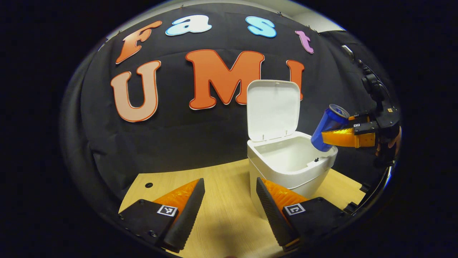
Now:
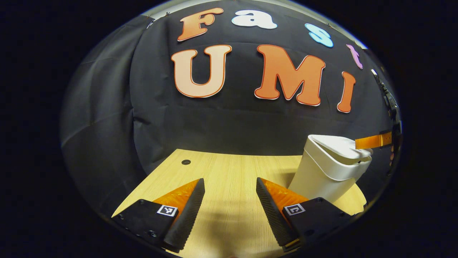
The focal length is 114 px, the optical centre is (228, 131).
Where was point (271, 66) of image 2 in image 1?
[201, 72]
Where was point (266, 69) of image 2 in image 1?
[196, 77]
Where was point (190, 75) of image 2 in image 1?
[127, 100]
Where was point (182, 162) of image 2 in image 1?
[146, 185]
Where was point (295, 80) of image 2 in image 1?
[230, 81]
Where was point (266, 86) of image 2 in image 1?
[200, 95]
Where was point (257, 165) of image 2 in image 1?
[216, 175]
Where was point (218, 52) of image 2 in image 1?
[148, 70]
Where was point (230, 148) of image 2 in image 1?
[184, 164]
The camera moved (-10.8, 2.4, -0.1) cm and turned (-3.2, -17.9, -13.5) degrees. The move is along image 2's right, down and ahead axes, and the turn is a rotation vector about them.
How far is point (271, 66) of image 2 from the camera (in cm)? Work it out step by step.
Match in image 1: (201, 72)
Lens distortion: too large to triangulate
Estimated depth ≈ 44.3 cm
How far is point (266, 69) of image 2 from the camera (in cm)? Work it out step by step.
Match in image 1: (196, 77)
Lens distortion: too large to triangulate
Estimated depth ≈ 45.6 cm
